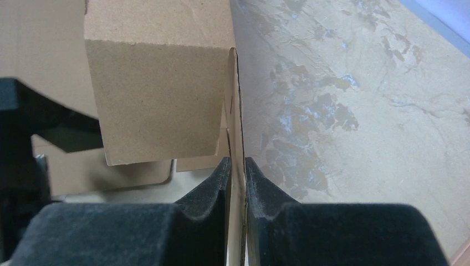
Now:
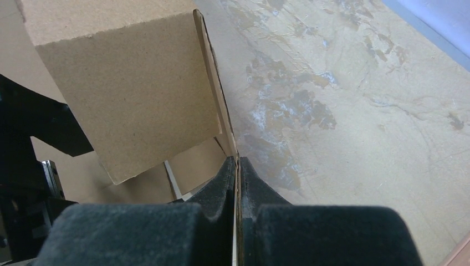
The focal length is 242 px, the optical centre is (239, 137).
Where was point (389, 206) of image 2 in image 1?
[411, 202]
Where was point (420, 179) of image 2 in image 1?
[438, 174]
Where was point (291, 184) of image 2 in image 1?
[319, 184]
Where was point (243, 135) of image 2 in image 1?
[271, 140]
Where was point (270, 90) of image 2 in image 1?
[295, 95]
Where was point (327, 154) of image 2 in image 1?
[351, 155]
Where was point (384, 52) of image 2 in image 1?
[401, 52]
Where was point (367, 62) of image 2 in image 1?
[385, 63]
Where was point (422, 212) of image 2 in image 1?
[440, 205]
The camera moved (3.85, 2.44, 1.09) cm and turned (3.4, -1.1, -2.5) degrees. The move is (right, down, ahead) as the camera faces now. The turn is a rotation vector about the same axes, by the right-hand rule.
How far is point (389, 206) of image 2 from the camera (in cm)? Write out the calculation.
In image 1: (411, 202)
Lens distortion: small
With the camera's turn undone = (411, 202) rotated by (-3.4, 1.1, 2.5) degrees = (418, 227)
Shift in x = 418 − 389 = 29 px
Pixels from centre = 418 − 239 = 179 px
Depth = (focal length × move right − pixels from centre × move ahead) ÷ shift = (242 × 3.85 − 179 × 1.09) ÷ 29 = (931.7 − 195.11) ÷ 29 = 736.59 ÷ 29 = 25.4 cm
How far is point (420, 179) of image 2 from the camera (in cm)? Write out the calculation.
In image 1: (438, 174)
Lens distortion: small
With the camera's turn undone = (438, 174) rotated by (-3.4, 1.1, 2.5) degrees = (446, 199)
Shift in x = 446 − 420 = 26 px
Pixels from centre = 446 − 239 = 207 px
Depth = (focal length × move right − pixels from centre × move ahead) ÷ shift = (242 × 3.85 − 207 × 1.09) ÷ 26 = (931.7 − 225.63) ÷ 26 = 706.07 ÷ 26 = 27.2 cm
